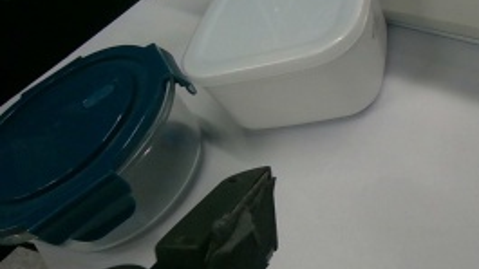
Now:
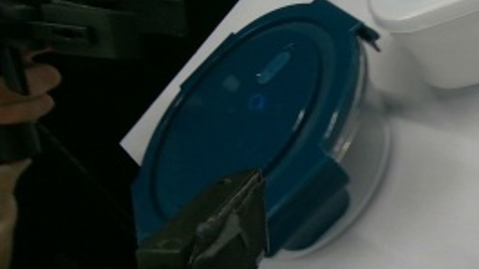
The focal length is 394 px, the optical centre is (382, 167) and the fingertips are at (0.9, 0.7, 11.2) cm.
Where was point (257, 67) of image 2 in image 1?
[86, 93]
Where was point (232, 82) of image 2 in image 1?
[61, 102]
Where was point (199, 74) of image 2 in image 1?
[35, 92]
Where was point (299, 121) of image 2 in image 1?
[105, 138]
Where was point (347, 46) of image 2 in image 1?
[155, 89]
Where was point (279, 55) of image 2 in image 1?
[105, 86]
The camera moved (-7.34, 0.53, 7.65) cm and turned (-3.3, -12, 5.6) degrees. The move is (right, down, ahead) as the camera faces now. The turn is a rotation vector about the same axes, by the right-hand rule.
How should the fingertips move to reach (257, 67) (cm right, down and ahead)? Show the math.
Match in image 1: (86, 93)
Lens distortion: small
Without the rotation = (86, 93) rotated by (3.3, 12, -5.6) degrees = (191, 102)
Disparity in x = 191 - 257 = -66 px
Pixels from centre = 191 - 382 = -191 px
Depth = (focal length * move right - pixels from centre * move ahead) / disparity = (394 * (-7.34) - (-191) * 7.65) / (-66) = (-2891.96 - (-1461.15)) / (-66) = -1430.81 / (-66) = 21.7 cm
Right of the camera = (x - centre x) * depth / focal length = (257 - 382) * 21.7 / 394 = -6.9 cm
Down from the camera = (y - centre y) * depth / focal length = (67 - 167) * 21.7 / 394 = -5.5 cm
Offset = (right, down, depth) - fingertips = (-6.9, -5.5, 21.7) - (0.9, 0.7, 11.2) = (-7.8, -6.2, 10.5) cm
If I closed now, would that point be between the fingertips? no
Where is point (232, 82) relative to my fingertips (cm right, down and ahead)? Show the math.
Match in image 1: (61, 102)
Lens distortion: small
Without the rotation = (61, 102) rotated by (3.3, 12, -5.6) degrees = (173, 113)
Disparity in x = 173 - 232 = -59 px
Pixels from centre = 173 - 382 = -209 px
Depth = (focal length * move right - pixels from centre * move ahead) / disparity = (394 * (-7.34) - (-209) * 7.65) / (-59) = (-2891.96 - (-1598.85)) / (-59) = -1293.11 / (-59) = 21.9 cm
Right of the camera = (x - centre x) * depth / focal length = (232 - 382) * 21.9 / 394 = -8.3 cm
Down from the camera = (y - centre y) * depth / focal length = (82 - 167) * 21.9 / 394 = -4.7 cm
Offset = (right, down, depth) - fingertips = (-8.3, -4.7, 21.9) - (0.9, 0.7, 11.2) = (-9.2, -5.4, 10.7) cm
If I closed now, would that point be between the fingertips? no
